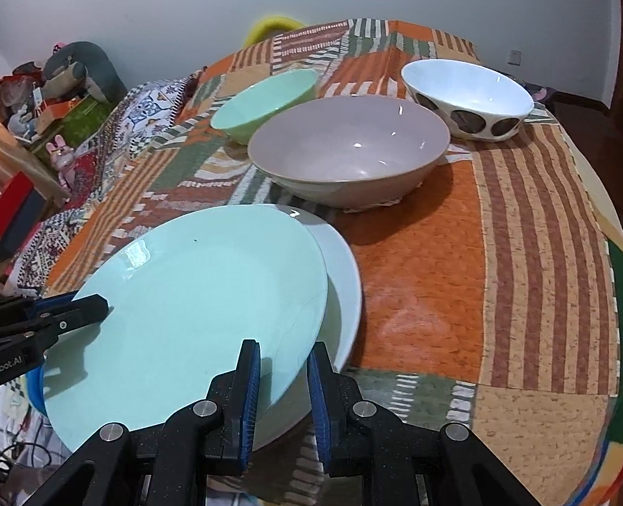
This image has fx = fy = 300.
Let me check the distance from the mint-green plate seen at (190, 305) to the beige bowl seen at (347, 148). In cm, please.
20.0 centimeters

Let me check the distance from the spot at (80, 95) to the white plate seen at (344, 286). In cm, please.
183.6 centimeters

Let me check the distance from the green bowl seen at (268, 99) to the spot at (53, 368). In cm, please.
39.4 centimeters

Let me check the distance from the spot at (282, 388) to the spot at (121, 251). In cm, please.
16.9 centimeters

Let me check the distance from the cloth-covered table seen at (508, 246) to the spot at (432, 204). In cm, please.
6.5 centimeters

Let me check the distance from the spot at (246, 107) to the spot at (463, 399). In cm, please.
40.6 centimeters

